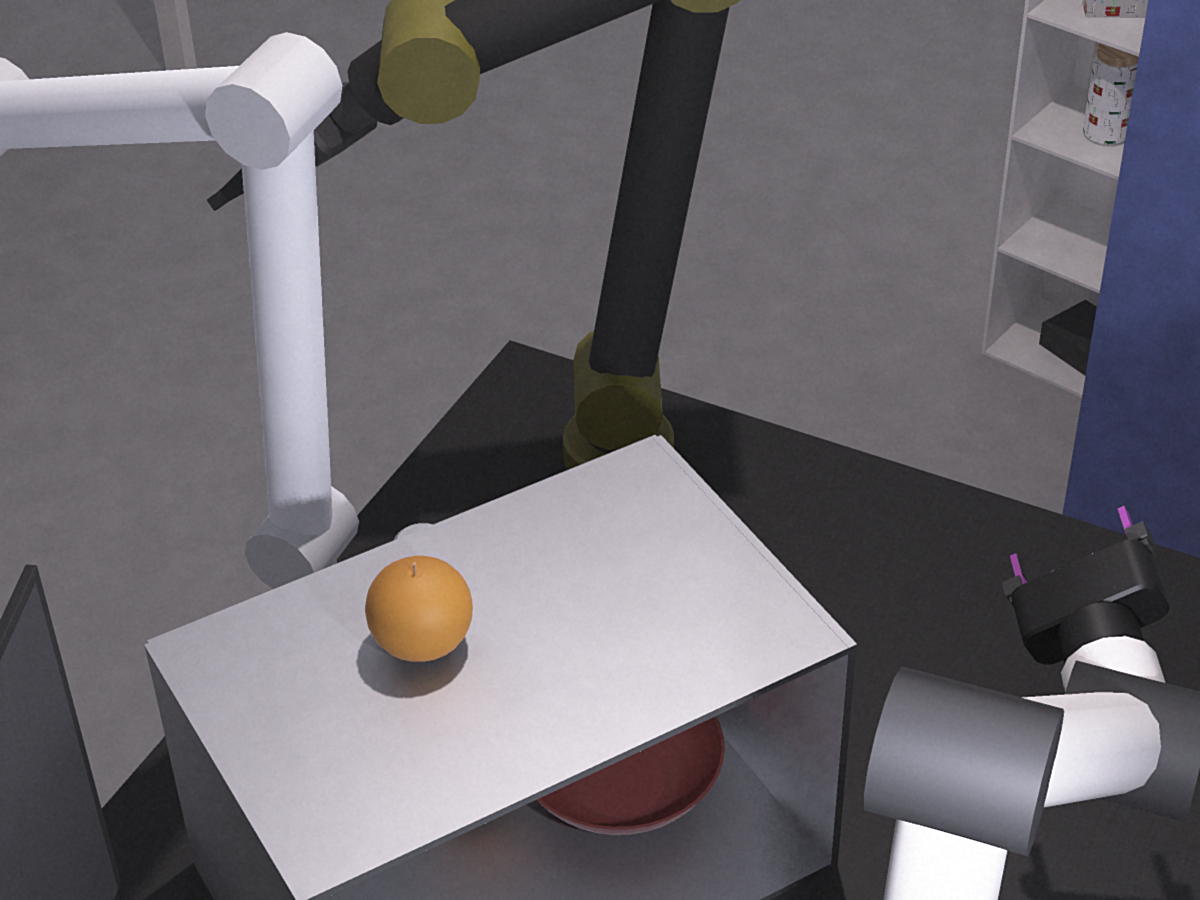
Input: Pixel (484, 154) or pixel (694, 774), farther from camera?
Output: Pixel (484, 154)
Input: Please report the distance between the lens and pixel (1116, 811).
Output: 1.93 m
Input: Am I right that pixel (335, 124) is closer to the camera than pixel (367, 719), or not? Yes or no?
Output: No
Input: how far away is pixel (261, 467) from the camera in this shot
Output: 3.41 m
Input: Estimate the distance that separates pixel (484, 154) and pixel (367, 719).
Output: 2.51 m
Input: Find the depth of pixel (955, 315).
Output: 3.67 m
Input: What's the straight distance from pixel (261, 467) over to pixel (955, 315)?
Output: 1.18 m
